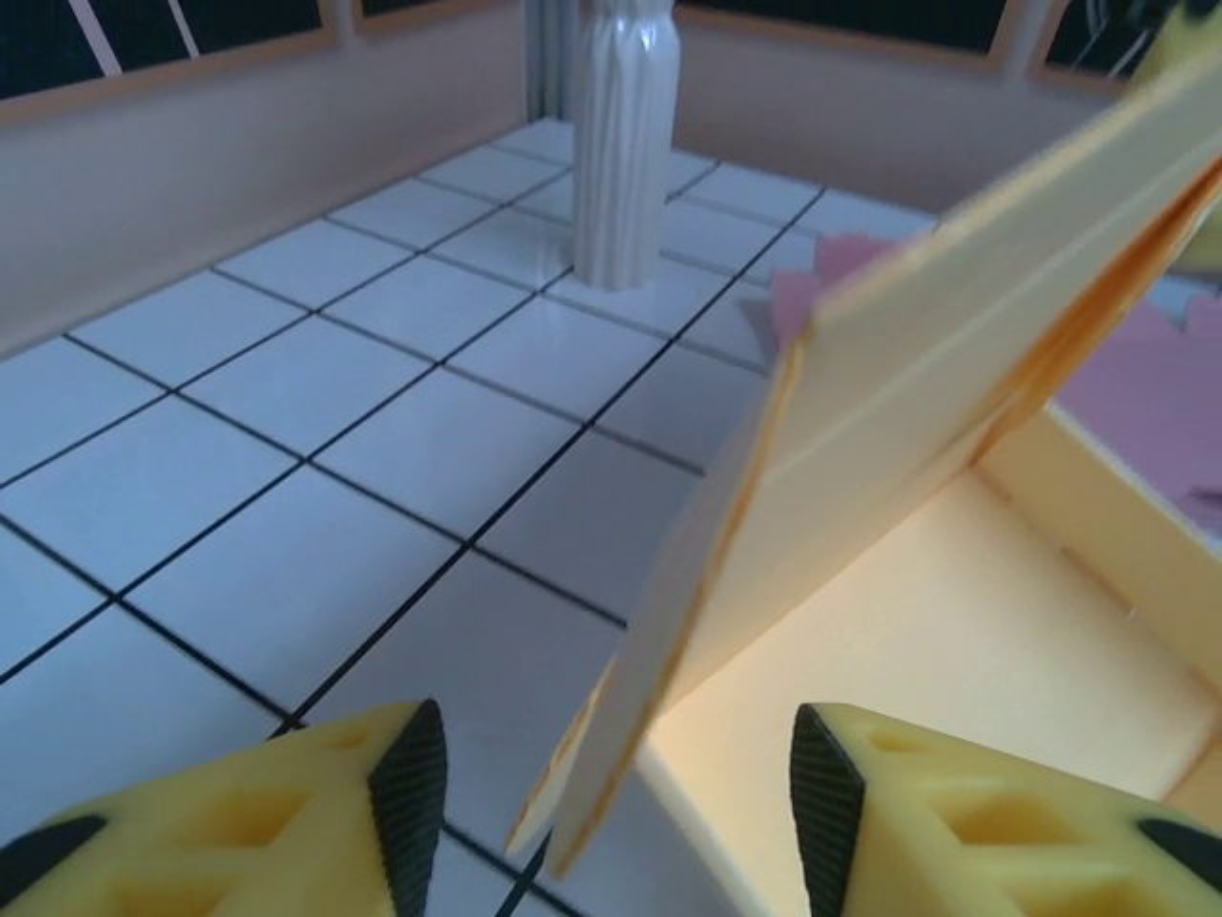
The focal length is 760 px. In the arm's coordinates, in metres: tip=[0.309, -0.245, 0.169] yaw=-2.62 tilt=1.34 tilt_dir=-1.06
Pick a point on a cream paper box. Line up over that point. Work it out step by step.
Cream paper box: at (909, 545)
Spot straight below the gripper: below the picture
Gap right in the picture ~ 0.090 m
Gap up in the picture ~ 0.106 m
Picture right, in the arm's axes = (cos(yaw), sin(yaw)) = (cos(-2.62), sin(-2.62)) = (-0.867, -0.498)
Picture up, in the arm's axes = (-sin(yaw), cos(yaw)) = (0.498, -0.867)
Move = gap right * picture right + gap up * picture up = 0.090 * (-0.867, -0.498) + 0.106 * (0.498, -0.867) = (-0.025, -0.137) m
Goal = tip + move = (0.309, -0.245) + (-0.025, -0.137) = (0.284, -0.382) m
Distance to move = sqrt((-0.025)**2 + (-0.137)**2) = 0.139 m
Lined up before the move (within 0.02 m)? 0.139 >= 0.02, so no
